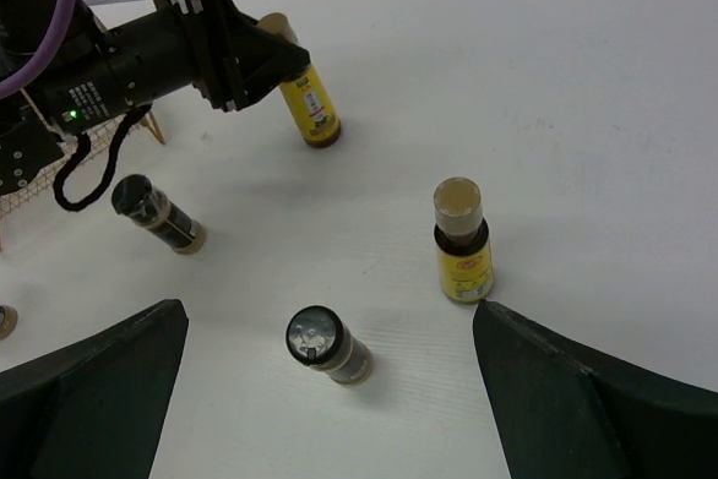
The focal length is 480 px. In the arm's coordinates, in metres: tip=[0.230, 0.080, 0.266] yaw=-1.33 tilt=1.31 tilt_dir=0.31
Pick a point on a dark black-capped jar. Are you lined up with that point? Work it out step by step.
Dark black-capped jar: at (328, 343)
Spot straight below the gripper: (425, 407)
Gap right in the picture ≈ -0.050 m
Gap up in the picture ≈ 0.031 m
Picture right, in the arm's axes = (cos(yaw), sin(yaw)) = (cos(-1.33), sin(-1.33)) = (0.238, -0.971)
Picture up, in the arm's axes = (-sin(yaw), cos(yaw)) = (0.971, 0.238)
Move = gap right * picture right + gap up * picture up = -0.050 * (0.238, -0.971) + 0.031 * (0.971, 0.238) = (0.018, 0.056) m
Goal = tip + move = (0.230, 0.080) + (0.018, 0.056) = (0.248, 0.136) m
Length of the move = sqrt(0.018^2 + 0.056^2) = 0.059 m
Lined up (within 0.02 m)? 0.059 >= 0.02, so no
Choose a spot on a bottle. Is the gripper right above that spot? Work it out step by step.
Bottle: at (309, 101)
Spot straight below the gripper: (425, 407)
Gap right in the picture ≈ -0.079 m
Gap up in the picture ≈ 0.277 m
Picture right, in the arm's axes = (cos(yaw), sin(yaw)) = (cos(-1.33), sin(-1.33)) = (0.238, -0.971)
Picture up, in the arm's axes = (-sin(yaw), cos(yaw)) = (0.971, 0.238)
Move = gap right * picture right + gap up * picture up = -0.079 * (0.238, -0.971) + 0.277 * (0.971, 0.238) = (0.250, 0.143) m
Goal = tip + move = (0.230, 0.080) + (0.250, 0.143) = (0.480, 0.223) m
Length of the move = sqrt(0.250^2 + 0.143^2) = 0.288 m
Lined up (within 0.02 m)? 0.288 >= 0.02, so no
